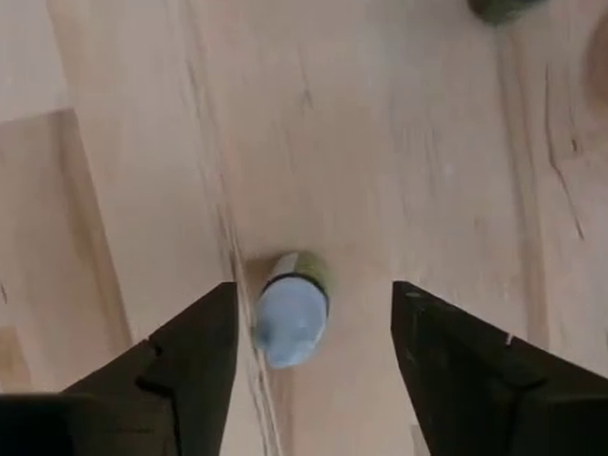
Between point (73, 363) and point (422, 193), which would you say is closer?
point (422, 193)

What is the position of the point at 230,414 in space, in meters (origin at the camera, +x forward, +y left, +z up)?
(0.154, 0.026, -0.065)

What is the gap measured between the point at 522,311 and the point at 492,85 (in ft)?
0.222

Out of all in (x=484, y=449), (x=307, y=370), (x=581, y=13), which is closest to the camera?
(x=484, y=449)

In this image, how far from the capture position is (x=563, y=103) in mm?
126

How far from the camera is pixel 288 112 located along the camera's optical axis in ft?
0.436

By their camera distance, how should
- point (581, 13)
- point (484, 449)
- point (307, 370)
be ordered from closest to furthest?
1. point (484, 449)
2. point (581, 13)
3. point (307, 370)

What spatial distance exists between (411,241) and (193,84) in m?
0.082

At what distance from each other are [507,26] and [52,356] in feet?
0.598

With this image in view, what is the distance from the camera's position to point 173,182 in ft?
0.459

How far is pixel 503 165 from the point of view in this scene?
0.428 feet

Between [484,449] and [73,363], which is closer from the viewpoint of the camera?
[484,449]

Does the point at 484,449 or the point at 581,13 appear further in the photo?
the point at 581,13

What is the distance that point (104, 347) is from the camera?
0.153 m

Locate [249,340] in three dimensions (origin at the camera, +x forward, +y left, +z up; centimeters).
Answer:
(14.8, 1.8, -3.8)

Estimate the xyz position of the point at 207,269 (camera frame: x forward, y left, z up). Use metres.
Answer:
(0.145, 0.032, -0.013)

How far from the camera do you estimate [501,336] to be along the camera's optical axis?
7.8 centimetres

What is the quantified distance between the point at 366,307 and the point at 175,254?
0.210ft

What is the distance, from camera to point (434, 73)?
127mm

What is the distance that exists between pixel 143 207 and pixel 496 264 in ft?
0.367

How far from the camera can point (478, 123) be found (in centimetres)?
12.9

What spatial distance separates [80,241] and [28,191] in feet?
0.082

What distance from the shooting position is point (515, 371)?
0.214ft
